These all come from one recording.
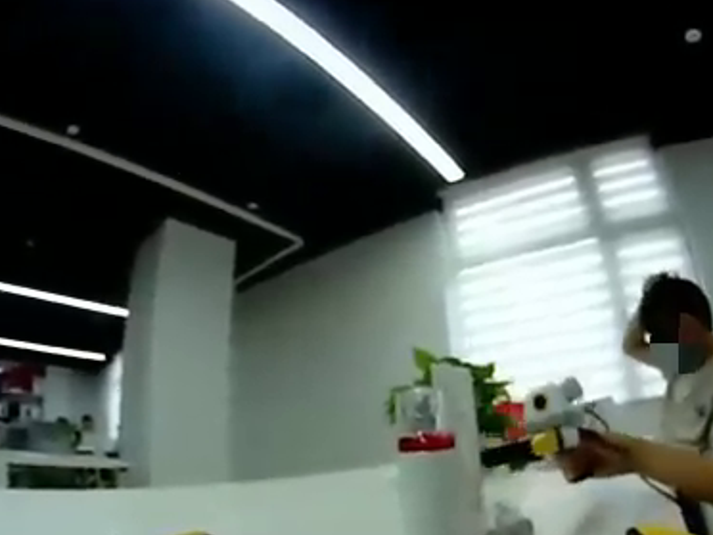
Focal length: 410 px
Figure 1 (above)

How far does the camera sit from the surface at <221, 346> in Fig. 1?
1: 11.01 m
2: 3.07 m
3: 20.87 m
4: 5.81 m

2

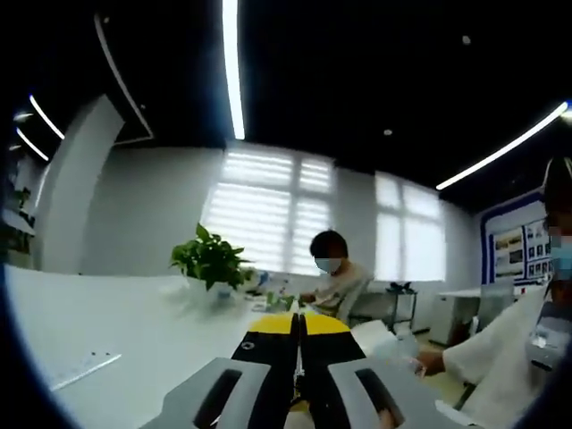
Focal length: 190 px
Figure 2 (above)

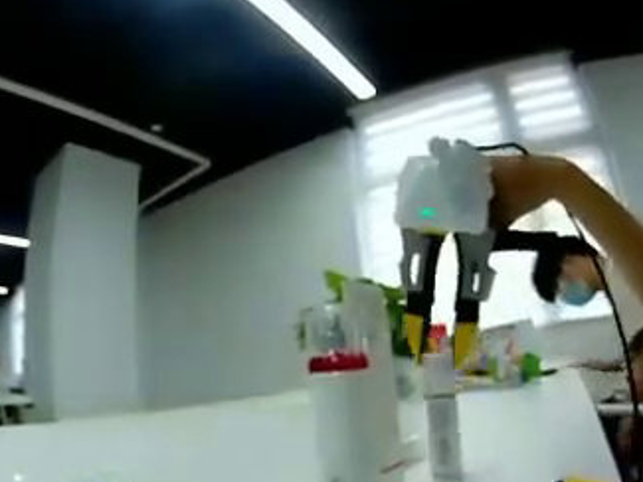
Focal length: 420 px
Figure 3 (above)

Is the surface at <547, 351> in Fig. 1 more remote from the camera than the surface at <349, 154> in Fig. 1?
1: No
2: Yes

1

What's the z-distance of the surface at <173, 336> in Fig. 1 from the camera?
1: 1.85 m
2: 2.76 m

2

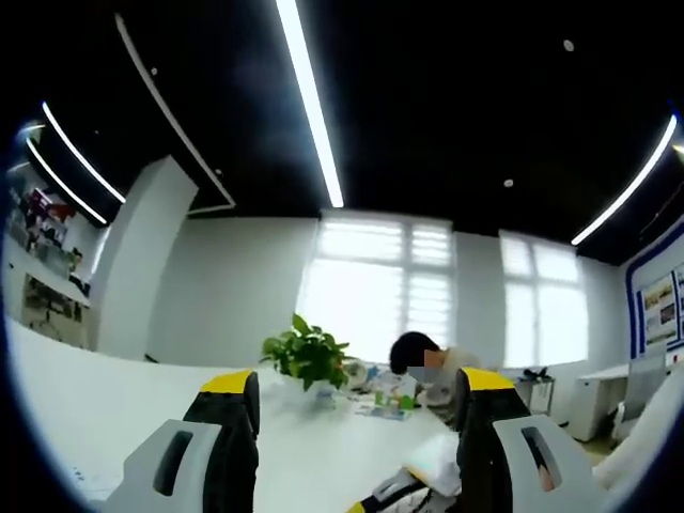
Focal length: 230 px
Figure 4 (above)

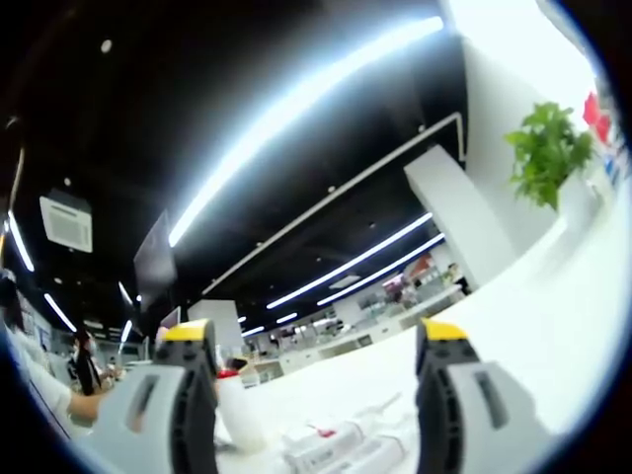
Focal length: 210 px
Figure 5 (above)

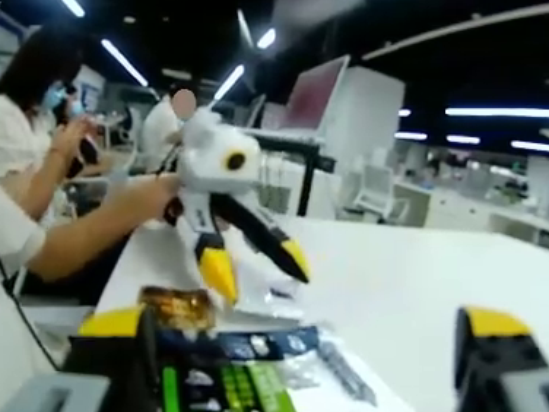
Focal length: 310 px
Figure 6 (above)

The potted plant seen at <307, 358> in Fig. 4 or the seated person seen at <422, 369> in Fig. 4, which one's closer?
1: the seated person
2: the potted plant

2

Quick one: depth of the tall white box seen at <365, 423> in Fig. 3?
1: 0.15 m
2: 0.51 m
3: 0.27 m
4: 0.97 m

3

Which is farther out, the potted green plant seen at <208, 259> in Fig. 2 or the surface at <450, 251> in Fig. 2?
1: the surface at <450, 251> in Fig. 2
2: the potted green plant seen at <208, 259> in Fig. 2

1

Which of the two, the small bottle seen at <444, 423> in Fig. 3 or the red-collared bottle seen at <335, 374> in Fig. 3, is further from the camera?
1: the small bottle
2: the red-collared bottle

1

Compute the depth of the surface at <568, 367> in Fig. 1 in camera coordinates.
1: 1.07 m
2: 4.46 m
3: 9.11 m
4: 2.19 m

4

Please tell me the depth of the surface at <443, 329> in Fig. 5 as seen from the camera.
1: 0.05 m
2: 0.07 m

2

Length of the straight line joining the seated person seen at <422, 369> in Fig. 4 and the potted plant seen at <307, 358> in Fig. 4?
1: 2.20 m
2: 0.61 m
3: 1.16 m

2

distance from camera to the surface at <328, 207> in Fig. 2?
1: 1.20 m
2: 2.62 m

2

